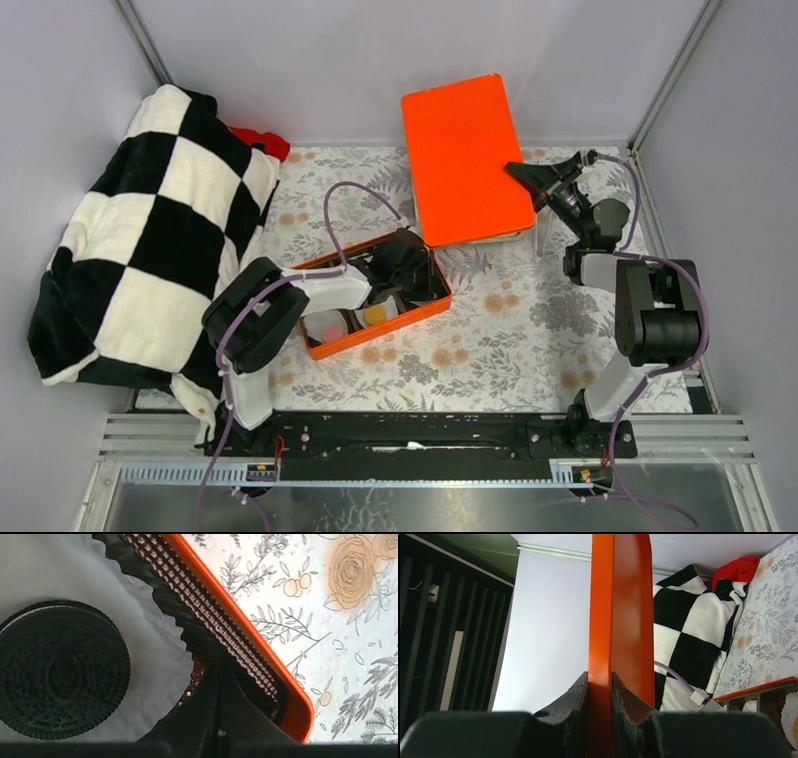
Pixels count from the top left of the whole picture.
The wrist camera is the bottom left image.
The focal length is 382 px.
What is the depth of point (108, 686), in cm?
14.3
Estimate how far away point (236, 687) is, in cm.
12.0
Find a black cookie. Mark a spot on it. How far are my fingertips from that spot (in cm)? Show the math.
Where the fingertips would meet: pixel (221, 673), depth ≈ 14.9 cm
Black cookie: pixel (55, 669), depth ≈ 13.2 cm
Forward = object depth − fingertip depth = 13.2 − 14.9 = -1.7 cm
Right of the fingertips ≈ -5.7 cm
Down from the fingertips ≈ -0.3 cm
Total distance = √(forward² + right² + down²) = √((-1.7)² + (-5.7)² + (-0.3)²) = 6.0 cm
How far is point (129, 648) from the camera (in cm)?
14.6
